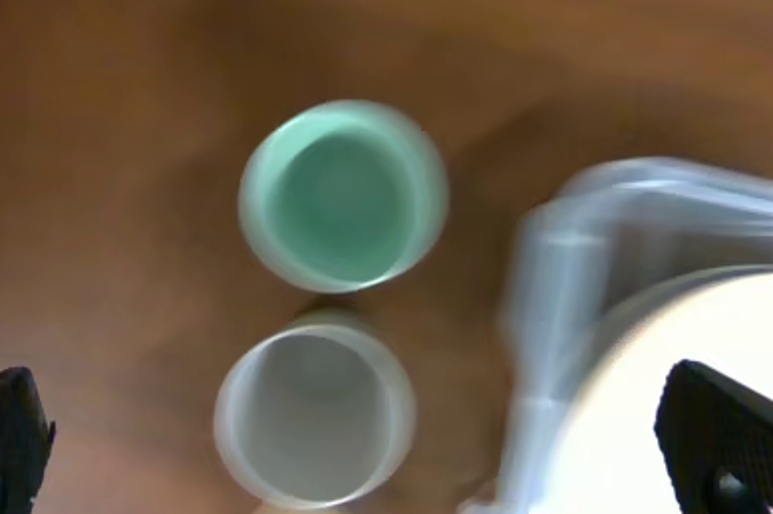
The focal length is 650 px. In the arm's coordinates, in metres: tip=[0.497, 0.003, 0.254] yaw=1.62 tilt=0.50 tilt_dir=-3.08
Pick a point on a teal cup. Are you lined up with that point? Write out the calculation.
Teal cup: pixel (342, 193)
Where the gripper would land: (361, 266)
Gap right in the image ≈ -0.011 m
Gap up in the image ≈ 0.033 m
Image right, in the arm's axes = (cos(yaw), sin(yaw)) = (cos(1.62), sin(1.62)) = (-0.049, 0.999)
Image up, in the arm's axes = (-sin(yaw), cos(yaw)) = (-0.999, -0.049)
Move = gap right × image right + gap up × image up = -0.011 × (-0.049, 0.999) + 0.033 × (-0.999, -0.049) = (-0.032, -0.013) m
Goal = tip + move = (0.497, 0.003) + (-0.032, -0.013) = (0.465, -0.010) m
Distance to move = √((-0.032)² + (-0.013)²) = 0.035 m
Lined up (within 0.02 m)? 0.035 ≥ 0.02, so no
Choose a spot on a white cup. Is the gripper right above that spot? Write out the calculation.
White cup: pixel (314, 401)
Where the gripper would land: (361, 266)
Gap right in the image ≈ -0.025 m
Gap up in the image ≈ -0.081 m
Image right, in the arm's axes = (cos(yaw), sin(yaw)) = (cos(1.62), sin(1.62)) = (-0.049, 0.999)
Image up, in the arm's axes = (-sin(yaw), cos(yaw)) = (-0.999, -0.049)
Move = gap right × image right + gap up × image up = -0.025 × (-0.049, 0.999) + (-0.081) × (-0.999, -0.049) = (0.082, -0.021) m
Goal = tip + move = (0.497, 0.003) + (0.082, -0.021) = (0.579, -0.018) m
Distance to move = √(0.082² + (-0.021)²) = 0.085 m
Lined up (within 0.02 m)? 0.085 ≥ 0.02, so no
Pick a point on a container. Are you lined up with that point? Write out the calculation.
Container: pixel (656, 219)
Where the gripper would land: (361, 266)
Gap right in the image ≈ 0.159 m
Gap up in the image ≈ 0.020 m
Image right, in the arm's axes = (cos(yaw), sin(yaw)) = (cos(1.62), sin(1.62)) = (-0.049, 0.999)
Image up, in the arm's axes = (-sin(yaw), cos(yaw)) = (-0.999, -0.049)
Move = gap right × image right + gap up × image up = 0.159 × (-0.049, 0.999) + 0.020 × (-0.999, -0.049) = (-0.028, 0.158) m
Goal = tip + move = (0.497, 0.003) + (-0.028, 0.158) = (0.469, 0.161) m
Distance to move = √((-0.028)² + 0.158²) = 0.160 m
Lined up (within 0.02 m)? 0.160 ≥ 0.02, so no
